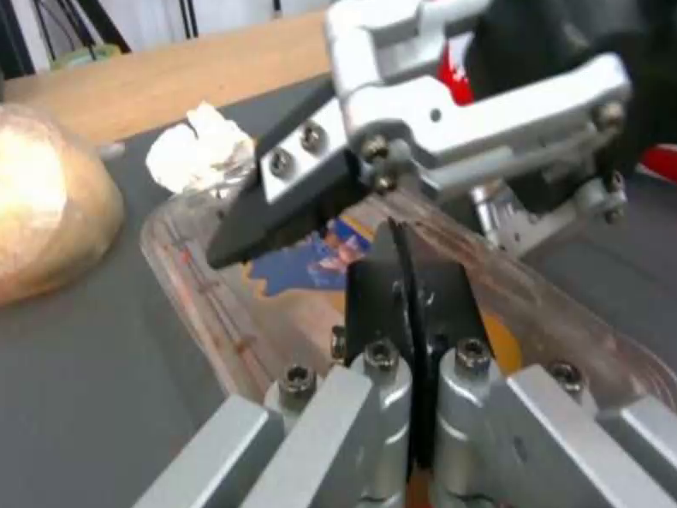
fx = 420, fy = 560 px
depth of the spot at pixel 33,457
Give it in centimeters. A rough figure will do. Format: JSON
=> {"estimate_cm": 16}
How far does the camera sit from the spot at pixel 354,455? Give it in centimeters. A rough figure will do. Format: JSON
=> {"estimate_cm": 8}
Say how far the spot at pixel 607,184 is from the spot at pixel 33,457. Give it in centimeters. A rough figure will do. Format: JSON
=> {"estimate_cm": 22}
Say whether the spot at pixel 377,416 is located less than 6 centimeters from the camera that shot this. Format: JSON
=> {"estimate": false}
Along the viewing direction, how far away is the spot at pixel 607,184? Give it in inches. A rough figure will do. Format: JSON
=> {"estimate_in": 5}
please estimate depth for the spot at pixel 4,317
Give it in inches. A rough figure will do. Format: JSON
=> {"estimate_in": 8}
